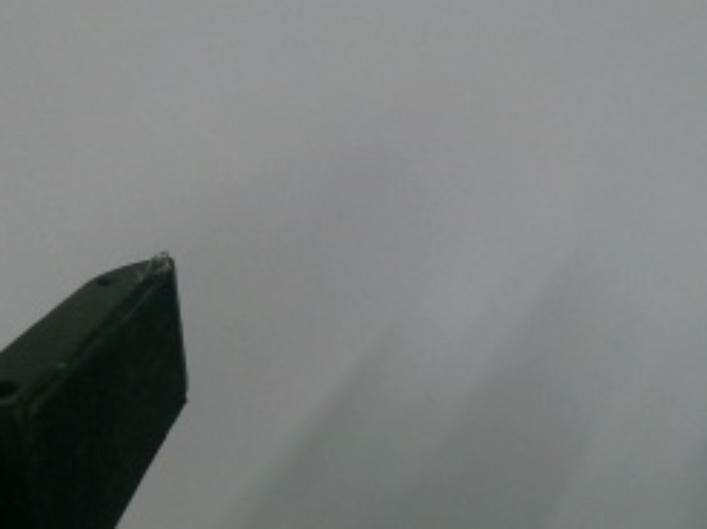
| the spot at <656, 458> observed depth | 12.1cm |
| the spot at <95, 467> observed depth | 7.2cm |
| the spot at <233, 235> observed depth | 16.5cm |
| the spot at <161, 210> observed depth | 17.3cm |
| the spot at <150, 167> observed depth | 18.2cm |
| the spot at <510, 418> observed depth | 13.0cm |
